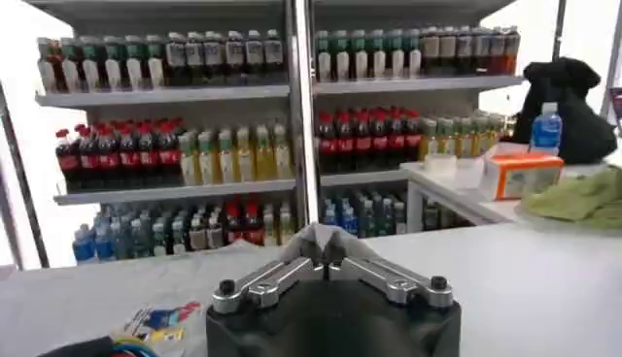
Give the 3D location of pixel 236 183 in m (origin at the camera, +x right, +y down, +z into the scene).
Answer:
(-0.300, -0.003, 1.236)

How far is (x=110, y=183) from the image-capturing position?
3.970 feet

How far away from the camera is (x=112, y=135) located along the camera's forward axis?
1.194m

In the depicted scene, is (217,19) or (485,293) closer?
(485,293)

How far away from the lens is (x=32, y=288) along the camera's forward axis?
439mm

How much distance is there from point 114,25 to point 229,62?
624mm

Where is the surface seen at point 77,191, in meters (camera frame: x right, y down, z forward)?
(-0.888, 0.026, 1.190)

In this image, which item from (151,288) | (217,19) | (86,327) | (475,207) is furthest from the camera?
(217,19)

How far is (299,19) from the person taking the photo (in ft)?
3.436

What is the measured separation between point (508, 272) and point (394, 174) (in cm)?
86.8

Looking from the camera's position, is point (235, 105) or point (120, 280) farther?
point (235, 105)

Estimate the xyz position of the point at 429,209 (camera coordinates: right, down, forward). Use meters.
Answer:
(0.492, 0.106, 1.384)

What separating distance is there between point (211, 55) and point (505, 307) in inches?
47.01

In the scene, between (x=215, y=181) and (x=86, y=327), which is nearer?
(x=86, y=327)

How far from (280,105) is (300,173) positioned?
0.526 meters

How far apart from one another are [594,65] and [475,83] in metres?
1.342

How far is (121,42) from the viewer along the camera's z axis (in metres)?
1.156

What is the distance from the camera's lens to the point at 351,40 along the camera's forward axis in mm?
1234

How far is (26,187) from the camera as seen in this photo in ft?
3.527

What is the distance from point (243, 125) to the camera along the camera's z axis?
153.8cm

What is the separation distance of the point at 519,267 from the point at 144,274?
53.3cm

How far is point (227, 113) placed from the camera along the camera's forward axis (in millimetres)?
1524

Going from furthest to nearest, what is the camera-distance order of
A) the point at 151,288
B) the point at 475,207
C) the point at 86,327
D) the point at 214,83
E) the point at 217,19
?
1. the point at 217,19
2. the point at 214,83
3. the point at 475,207
4. the point at 151,288
5. the point at 86,327
